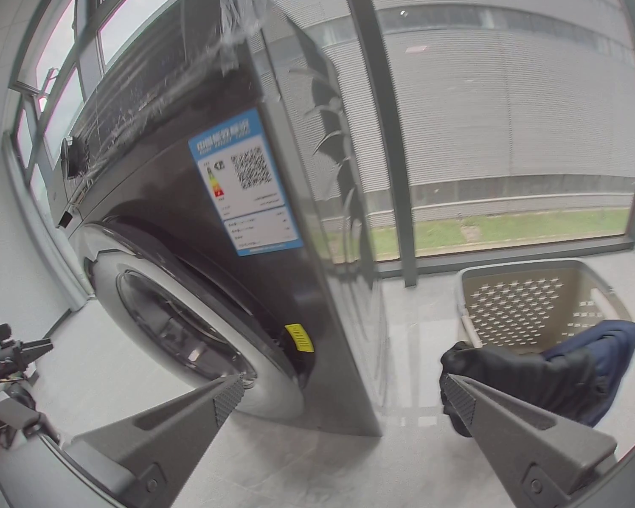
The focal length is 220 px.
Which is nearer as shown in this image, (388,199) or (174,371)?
(174,371)

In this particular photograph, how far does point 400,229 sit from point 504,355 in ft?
2.026

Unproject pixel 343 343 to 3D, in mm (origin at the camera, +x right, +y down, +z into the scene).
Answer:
(29, 102, 241)

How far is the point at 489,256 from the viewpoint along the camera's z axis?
33.76 inches

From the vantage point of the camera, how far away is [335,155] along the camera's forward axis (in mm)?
280

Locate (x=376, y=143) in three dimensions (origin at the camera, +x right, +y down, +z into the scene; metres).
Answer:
(0.214, -0.416, 0.762)

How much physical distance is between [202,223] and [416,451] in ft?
2.165

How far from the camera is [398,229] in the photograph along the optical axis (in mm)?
809

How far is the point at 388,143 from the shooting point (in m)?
0.655

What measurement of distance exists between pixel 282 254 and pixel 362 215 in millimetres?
269

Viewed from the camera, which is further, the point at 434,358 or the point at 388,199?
the point at 388,199

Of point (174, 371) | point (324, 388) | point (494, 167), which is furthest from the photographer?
point (494, 167)

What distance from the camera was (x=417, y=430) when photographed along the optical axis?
444 millimetres

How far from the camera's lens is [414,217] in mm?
926

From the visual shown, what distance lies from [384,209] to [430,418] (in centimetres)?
77.7

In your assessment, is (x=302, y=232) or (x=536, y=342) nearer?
(x=302, y=232)

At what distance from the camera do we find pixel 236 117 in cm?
13.6

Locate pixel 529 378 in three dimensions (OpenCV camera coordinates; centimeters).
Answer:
(30.8, 18.2, 20.8)

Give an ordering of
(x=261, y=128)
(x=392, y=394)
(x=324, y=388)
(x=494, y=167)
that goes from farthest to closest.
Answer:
(x=494, y=167)
(x=392, y=394)
(x=324, y=388)
(x=261, y=128)

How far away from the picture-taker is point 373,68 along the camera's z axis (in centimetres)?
54.7

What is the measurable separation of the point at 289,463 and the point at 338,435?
161 mm

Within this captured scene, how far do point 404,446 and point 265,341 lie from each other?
528 millimetres

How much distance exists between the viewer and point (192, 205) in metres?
0.184
